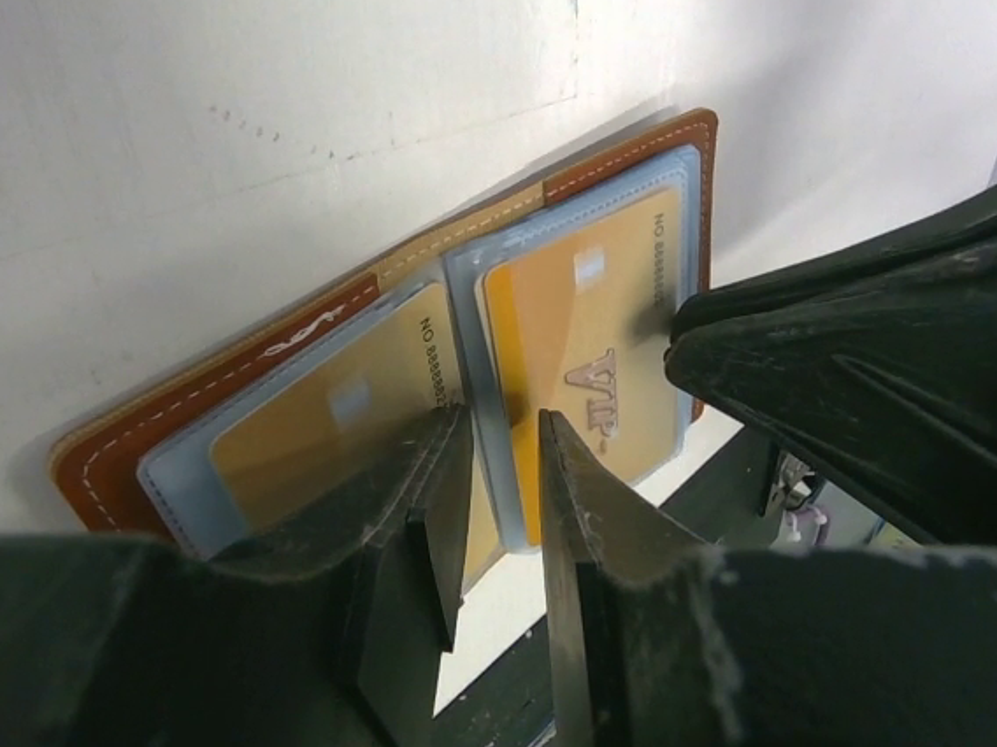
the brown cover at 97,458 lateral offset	6 centimeters to the left
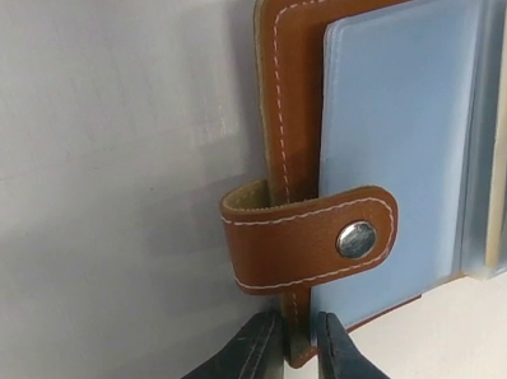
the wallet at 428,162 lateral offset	4 centimeters to the right
